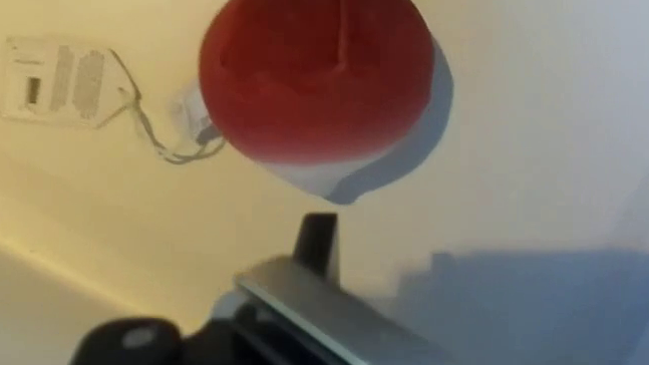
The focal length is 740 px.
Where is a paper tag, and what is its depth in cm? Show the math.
Position in the image: (68, 84)
Edges: (4, 78), (133, 87)
Apparent size = √((133 − 4)² + (87 − 78)²) = 129 px
Actual size ≈ 5.2 cm
Depth = focal length × actual size / apparent size = 740 × 5.2 / 129 = 29.8 cm
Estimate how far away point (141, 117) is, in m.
0.300
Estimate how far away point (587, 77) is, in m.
0.305
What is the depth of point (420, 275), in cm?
31.3
